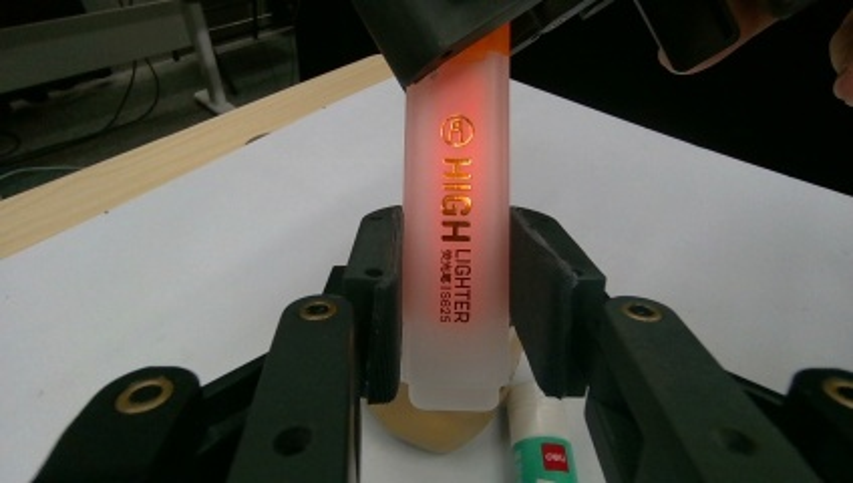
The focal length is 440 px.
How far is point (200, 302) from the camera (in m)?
0.248
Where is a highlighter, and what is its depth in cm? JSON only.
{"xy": [453, 367], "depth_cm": 9.0}
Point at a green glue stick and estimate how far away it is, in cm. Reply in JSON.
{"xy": [544, 457], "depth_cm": 17.5}
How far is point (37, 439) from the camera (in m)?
0.191
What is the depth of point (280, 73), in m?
1.827
